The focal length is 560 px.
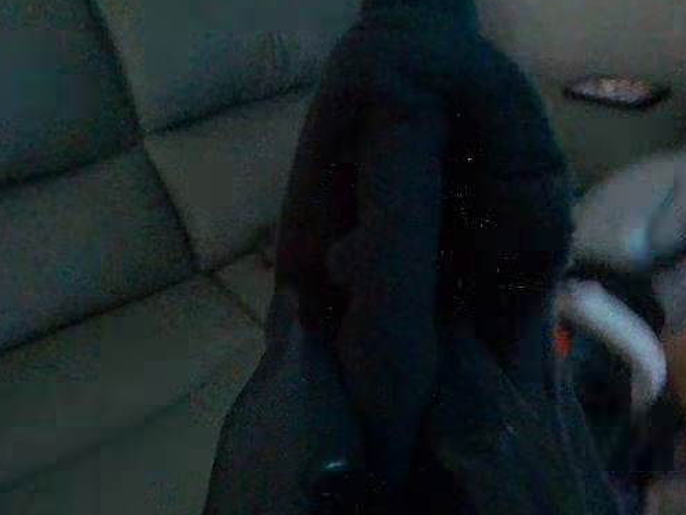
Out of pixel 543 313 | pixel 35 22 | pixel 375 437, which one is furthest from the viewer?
pixel 35 22

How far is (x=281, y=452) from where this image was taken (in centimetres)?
5.9

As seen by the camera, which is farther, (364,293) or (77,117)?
(77,117)

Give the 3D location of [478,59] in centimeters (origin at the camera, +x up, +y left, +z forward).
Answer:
(2.4, -1.6, 6.8)

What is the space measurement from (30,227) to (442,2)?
2.962ft

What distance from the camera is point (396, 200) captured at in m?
0.066

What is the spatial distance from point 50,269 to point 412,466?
89.2 cm

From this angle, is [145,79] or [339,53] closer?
[339,53]

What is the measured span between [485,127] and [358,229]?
0.020 meters

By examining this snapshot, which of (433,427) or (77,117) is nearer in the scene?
(433,427)

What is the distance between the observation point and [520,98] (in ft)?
0.226

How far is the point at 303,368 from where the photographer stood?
66 mm

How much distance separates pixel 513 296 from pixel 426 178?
0.085ft

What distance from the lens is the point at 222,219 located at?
3.080 feet

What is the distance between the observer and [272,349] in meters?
0.078

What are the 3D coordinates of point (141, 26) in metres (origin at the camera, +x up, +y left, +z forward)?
(0.362, 0.317, 0.873)

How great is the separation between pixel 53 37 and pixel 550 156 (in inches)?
36.77

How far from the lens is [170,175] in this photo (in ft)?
3.026

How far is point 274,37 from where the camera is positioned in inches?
38.88

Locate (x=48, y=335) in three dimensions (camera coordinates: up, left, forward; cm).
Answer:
(-11.9, 45.0, 83.5)

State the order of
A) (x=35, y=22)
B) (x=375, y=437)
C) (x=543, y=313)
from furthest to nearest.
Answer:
1. (x=35, y=22)
2. (x=543, y=313)
3. (x=375, y=437)

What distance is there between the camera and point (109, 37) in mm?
861
